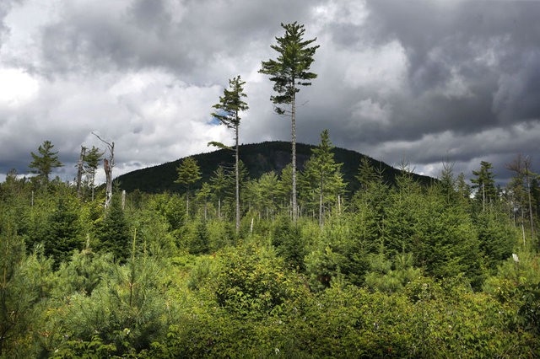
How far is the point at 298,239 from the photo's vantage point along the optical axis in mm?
15758

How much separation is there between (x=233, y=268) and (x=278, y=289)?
4.99 ft

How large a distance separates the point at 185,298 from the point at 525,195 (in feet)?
202

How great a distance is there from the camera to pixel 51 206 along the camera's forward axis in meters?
16.9

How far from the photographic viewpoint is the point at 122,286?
5.47 metres

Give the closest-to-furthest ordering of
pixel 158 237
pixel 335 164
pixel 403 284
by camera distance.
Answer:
pixel 403 284, pixel 158 237, pixel 335 164

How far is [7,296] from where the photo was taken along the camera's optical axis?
411cm

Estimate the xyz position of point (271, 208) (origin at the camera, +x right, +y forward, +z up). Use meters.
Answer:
(0.28, 63.81, -6.34)

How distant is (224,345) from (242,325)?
2.59ft

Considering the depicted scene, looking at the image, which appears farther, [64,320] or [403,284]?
[403,284]

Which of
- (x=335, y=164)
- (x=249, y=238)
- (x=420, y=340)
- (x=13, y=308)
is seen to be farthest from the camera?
(x=335, y=164)

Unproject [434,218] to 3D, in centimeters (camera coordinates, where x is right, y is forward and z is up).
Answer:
(701, 1246, -167)

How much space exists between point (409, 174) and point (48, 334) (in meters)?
15.0

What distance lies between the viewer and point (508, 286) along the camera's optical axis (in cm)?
863

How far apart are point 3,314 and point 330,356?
498cm

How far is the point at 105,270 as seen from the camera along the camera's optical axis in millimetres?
8898

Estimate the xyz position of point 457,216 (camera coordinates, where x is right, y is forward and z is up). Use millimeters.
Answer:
(9119, 14242, -1783)

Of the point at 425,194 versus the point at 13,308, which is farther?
the point at 425,194

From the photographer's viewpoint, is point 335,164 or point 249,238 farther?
point 335,164

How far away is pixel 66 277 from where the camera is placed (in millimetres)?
8422

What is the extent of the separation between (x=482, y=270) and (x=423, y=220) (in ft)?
17.1

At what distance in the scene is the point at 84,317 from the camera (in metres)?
5.13

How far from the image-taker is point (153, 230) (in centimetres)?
1530
